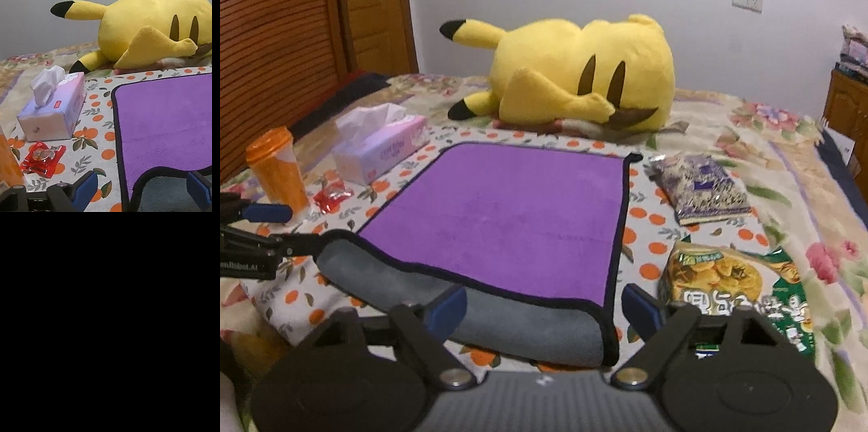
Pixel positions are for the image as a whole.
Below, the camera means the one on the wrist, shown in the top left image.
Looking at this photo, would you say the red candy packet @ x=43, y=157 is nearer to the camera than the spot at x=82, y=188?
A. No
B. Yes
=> A. No
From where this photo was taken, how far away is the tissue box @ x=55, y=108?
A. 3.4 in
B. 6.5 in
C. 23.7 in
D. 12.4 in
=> D. 12.4 in
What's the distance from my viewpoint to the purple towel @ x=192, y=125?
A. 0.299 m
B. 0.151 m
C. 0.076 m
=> A. 0.299 m
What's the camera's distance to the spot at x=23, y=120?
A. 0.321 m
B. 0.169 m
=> A. 0.321 m
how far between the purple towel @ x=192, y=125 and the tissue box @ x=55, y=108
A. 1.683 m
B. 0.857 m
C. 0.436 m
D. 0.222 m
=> D. 0.222 m
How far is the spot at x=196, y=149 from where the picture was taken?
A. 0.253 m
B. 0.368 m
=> A. 0.253 m
